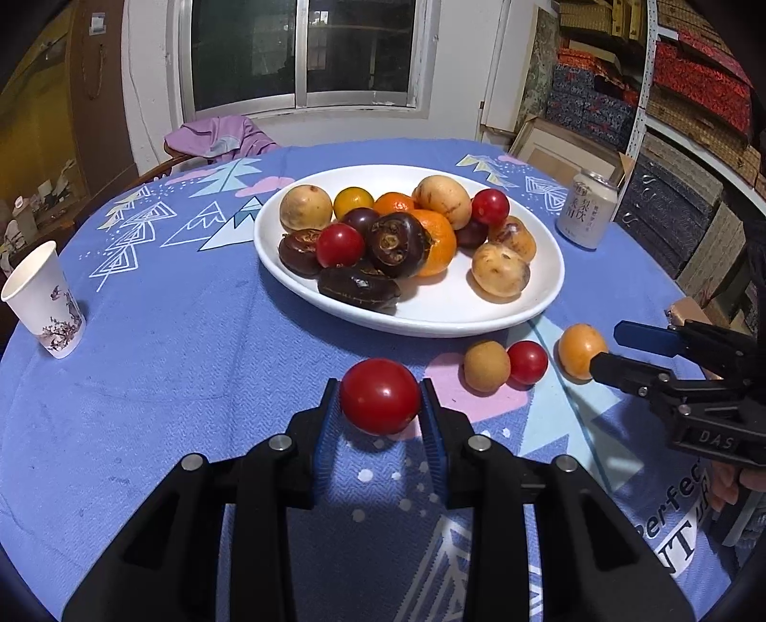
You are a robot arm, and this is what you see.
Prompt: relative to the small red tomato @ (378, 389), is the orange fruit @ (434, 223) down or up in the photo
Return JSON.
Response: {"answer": "up"}

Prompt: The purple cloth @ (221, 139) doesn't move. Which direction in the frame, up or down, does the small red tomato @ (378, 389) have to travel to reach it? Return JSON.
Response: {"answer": "up"}

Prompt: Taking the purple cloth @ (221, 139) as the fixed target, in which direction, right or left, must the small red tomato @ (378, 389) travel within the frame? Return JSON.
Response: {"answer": "left"}

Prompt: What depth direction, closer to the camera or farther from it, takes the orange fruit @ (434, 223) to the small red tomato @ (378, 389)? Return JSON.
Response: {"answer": "closer"}

